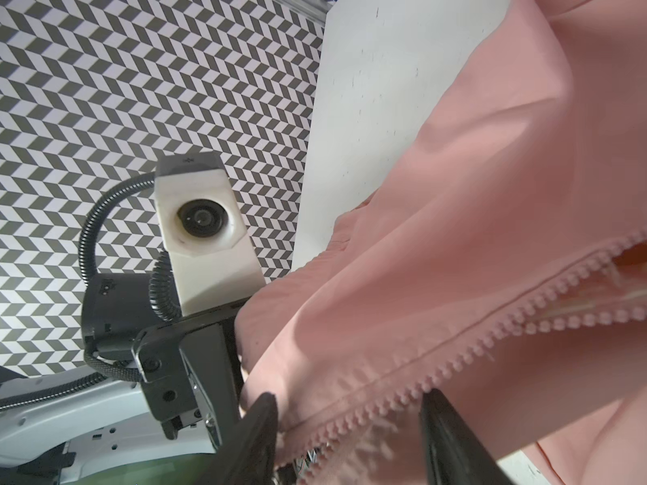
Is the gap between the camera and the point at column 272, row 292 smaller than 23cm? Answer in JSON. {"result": true}
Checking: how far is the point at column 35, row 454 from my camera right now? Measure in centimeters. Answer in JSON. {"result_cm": 26.5}
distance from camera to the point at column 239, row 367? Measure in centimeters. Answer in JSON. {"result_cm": 14.1}
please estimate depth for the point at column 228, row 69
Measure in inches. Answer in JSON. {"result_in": 24.1}
